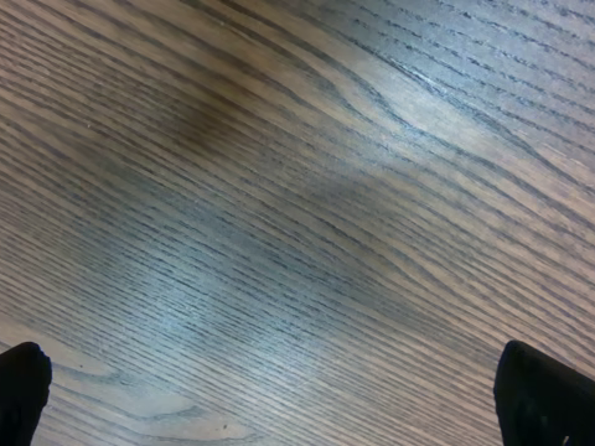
When point <404, 353> and point <471, 136> are compared by camera distance, the farther is point <404, 353>.
Point <5, 367> appears at a camera distance of 7.5 cm.
Along the camera's viewing axis, point <533, 167> is 14.6 cm out.
By my estimate, point <482, 190> is 14.8 cm from the camera.
Point <189, 359> is at a depth of 17.3 cm.
